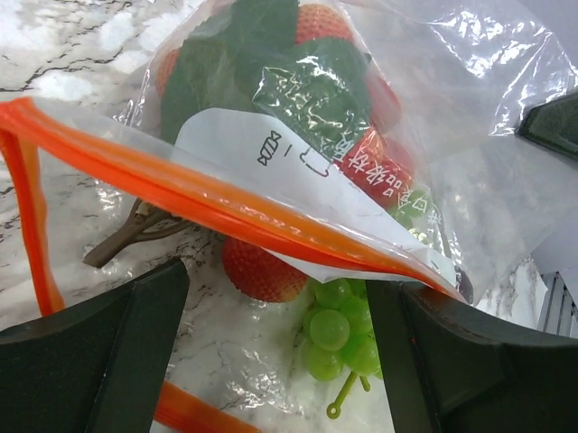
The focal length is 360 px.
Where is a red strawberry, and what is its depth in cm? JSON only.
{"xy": [264, 277], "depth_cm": 13.8}
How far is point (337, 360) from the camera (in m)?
0.17
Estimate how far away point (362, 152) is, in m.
0.12
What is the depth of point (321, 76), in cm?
11.1
